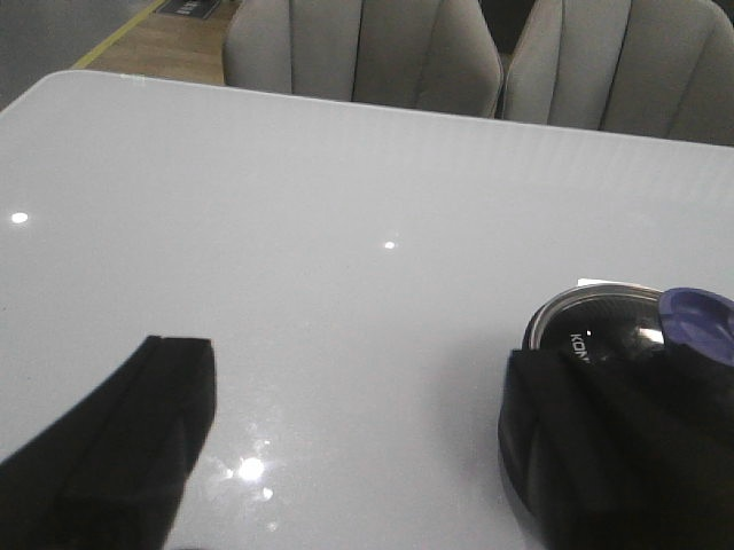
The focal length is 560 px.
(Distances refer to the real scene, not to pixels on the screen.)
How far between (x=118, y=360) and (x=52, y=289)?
0.099m

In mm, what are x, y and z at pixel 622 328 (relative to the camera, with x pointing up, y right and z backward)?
(-49, 163, -365)

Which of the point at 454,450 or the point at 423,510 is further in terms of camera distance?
the point at 454,450

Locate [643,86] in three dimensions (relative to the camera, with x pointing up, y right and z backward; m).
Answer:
(0.321, 0.536, -1.107)

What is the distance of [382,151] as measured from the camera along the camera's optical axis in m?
0.714

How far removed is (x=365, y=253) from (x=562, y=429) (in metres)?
0.458

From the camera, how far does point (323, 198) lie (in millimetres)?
612

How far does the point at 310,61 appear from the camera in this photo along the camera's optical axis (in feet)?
3.400

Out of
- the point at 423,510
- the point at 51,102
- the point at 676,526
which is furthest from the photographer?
the point at 51,102

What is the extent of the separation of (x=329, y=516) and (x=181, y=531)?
84 millimetres

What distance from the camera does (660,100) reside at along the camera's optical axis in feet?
3.623

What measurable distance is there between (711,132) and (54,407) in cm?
114.1

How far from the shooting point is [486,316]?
1.615 ft

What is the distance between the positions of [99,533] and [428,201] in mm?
582

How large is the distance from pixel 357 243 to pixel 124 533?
0.485 metres

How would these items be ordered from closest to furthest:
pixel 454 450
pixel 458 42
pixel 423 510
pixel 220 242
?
1. pixel 423 510
2. pixel 454 450
3. pixel 220 242
4. pixel 458 42

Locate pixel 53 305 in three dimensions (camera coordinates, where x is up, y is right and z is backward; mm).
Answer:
(-41, -243, -443)

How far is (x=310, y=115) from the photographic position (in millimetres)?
770

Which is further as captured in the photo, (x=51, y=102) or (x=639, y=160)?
(x=639, y=160)

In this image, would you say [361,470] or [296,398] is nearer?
[361,470]

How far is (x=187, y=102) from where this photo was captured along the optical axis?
2.458ft

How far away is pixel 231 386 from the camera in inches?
15.87

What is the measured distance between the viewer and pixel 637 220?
2.175 feet
